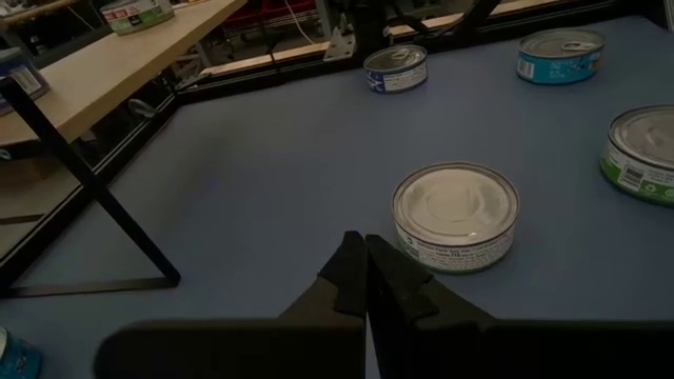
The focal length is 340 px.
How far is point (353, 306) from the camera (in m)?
0.06
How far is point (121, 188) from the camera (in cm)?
43.6
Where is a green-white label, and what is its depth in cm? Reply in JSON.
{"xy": [647, 180], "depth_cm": 22.9}
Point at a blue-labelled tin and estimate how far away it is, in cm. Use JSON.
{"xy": [560, 52], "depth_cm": 37.0}
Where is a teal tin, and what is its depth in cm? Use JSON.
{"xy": [19, 356], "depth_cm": 24.1}
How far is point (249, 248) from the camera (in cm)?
29.7
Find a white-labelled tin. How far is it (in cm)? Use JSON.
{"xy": [455, 205], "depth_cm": 23.6}
